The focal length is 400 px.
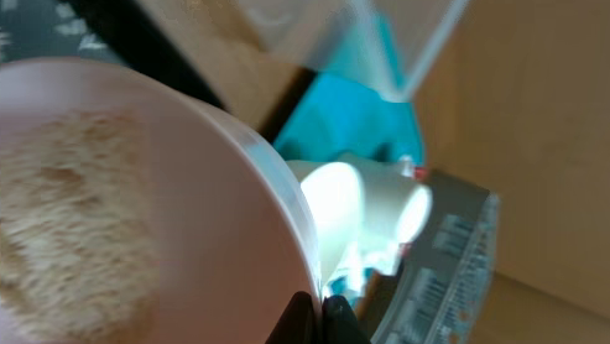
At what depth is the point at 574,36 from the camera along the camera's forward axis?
47.1 cm

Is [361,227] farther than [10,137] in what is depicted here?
Yes

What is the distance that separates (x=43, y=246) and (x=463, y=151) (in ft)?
2.523

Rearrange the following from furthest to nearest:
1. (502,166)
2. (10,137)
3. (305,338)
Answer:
(502,166) > (10,137) > (305,338)

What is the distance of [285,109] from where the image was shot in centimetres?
30.3

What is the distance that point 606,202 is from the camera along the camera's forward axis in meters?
0.672

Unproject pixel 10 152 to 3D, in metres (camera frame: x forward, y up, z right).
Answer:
(0.121, 0.006, -0.087)

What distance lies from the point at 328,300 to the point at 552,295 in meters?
1.285

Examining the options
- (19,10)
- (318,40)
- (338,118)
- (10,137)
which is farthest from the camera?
(338,118)

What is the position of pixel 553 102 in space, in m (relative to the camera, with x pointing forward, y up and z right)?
(0.567, 0.102, 0.362)

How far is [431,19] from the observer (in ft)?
0.811

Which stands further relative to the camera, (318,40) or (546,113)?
(546,113)

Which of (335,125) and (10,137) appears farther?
(335,125)

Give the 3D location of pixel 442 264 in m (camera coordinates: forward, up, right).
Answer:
(0.595, -0.138, 0.206)

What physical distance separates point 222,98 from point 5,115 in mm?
143

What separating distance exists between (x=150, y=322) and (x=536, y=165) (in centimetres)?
73.4

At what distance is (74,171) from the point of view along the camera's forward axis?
0.128 m

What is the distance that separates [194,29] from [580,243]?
0.910m

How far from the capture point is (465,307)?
0.978 metres

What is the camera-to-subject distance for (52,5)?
0.531ft

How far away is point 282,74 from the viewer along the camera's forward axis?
288 mm

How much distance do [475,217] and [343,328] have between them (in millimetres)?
597

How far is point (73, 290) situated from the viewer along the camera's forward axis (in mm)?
134
